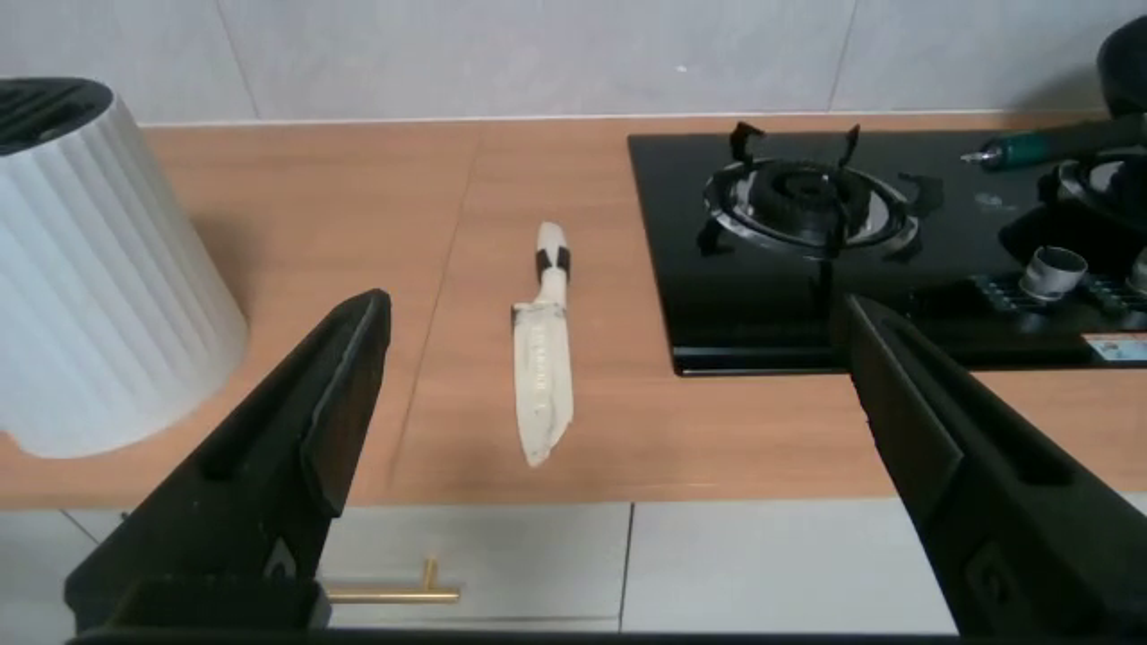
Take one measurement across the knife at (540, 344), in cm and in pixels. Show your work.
True size ≈ 3.7 cm
Opposite edges: (515, 345), (567, 344)
Size in pixels = √((567 − 515)² + (345 − 344)²) = 52 px
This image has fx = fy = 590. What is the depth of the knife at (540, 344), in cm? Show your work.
Depth = focal length × true size ÷ size in pixels = 590 × 3.7 ÷ 52 = 42.0 cm
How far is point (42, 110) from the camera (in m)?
0.320
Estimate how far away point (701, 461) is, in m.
0.367
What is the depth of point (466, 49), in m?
0.764
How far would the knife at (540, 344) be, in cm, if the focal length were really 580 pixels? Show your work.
Depth = focal length × true size ÷ size in pixels = 580 × 3.7 ÷ 52 = 41.3 cm
